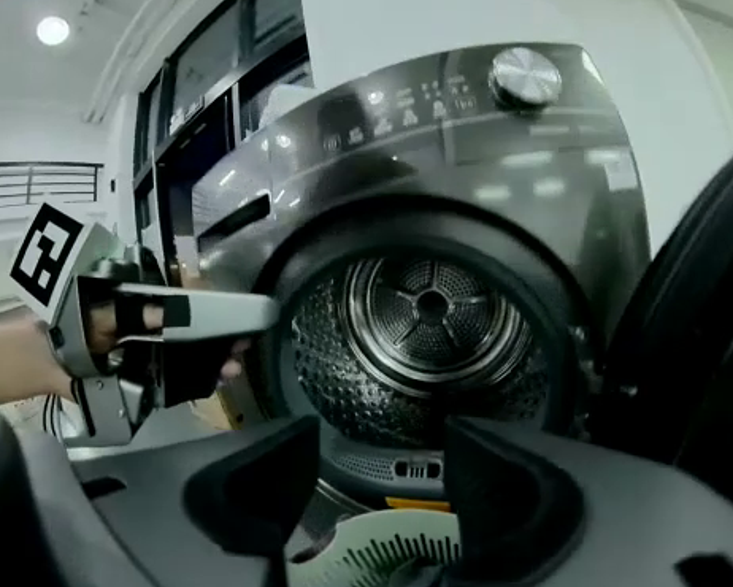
(1) Give me the depth of the dark grey front-loading washing machine at <510, 165>.
Solution: 17.6 cm.
(2) Could you estimate how much farther the spot at pixel <310, 143> is from the camera than the spot at pixel <537, 284>?
Solution: 3.8 cm.
(3) Kindly provide the distance between the spot at pixel <510, 262> and the dark grey front-loading washing machine at <510, 165>.
Solution: 8.8 cm.
(4) Depth ordering question: the spot at pixel <313, 116> in front of the spot at pixel <433, 351> relative to the camera?
Solution: Yep.
(5) Taking depth into account, what's the distance between the spot at pixel <313, 116> and the spot at pixel <537, 284>?
Solution: 29.1 cm.
(6) dist the spot at pixel <448, 254> to the spot at pixel <310, 143>?
Solution: 18.9 cm.
(7) Estimate, in the real 3D scene, the distance from the spot at pixel <583, 260> to the spot at pixel <433, 351>.
Solution: 59.7 cm.
